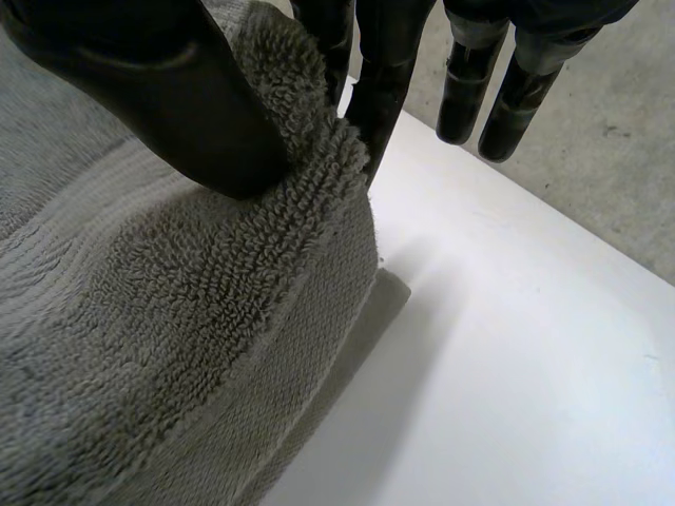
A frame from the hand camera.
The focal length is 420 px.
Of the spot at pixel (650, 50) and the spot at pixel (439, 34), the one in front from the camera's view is the spot at pixel (650, 50).
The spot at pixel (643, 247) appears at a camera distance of 49.0 cm.
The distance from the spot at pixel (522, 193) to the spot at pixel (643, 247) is 15.4 cm.
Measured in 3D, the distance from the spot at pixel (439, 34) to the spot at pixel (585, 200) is 27.8 cm.
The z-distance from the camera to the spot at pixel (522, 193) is 50.6 cm.
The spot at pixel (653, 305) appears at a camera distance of 38.6 cm.
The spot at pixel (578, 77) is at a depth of 46.9 cm.
